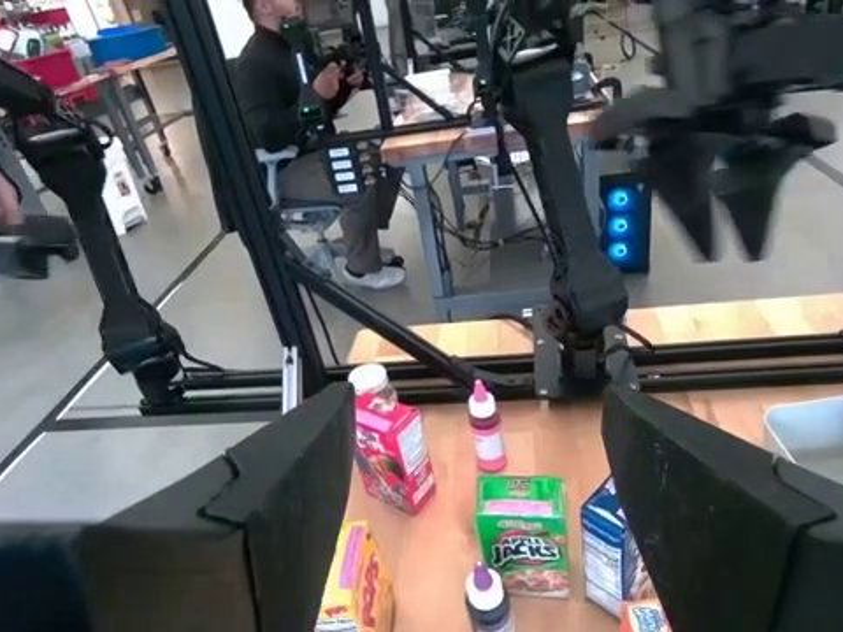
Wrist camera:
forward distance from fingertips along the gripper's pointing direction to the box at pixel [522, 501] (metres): 0.281
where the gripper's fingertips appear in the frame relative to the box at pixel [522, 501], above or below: above
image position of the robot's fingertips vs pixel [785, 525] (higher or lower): higher
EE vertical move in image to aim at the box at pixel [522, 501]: down
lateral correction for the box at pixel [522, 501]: right
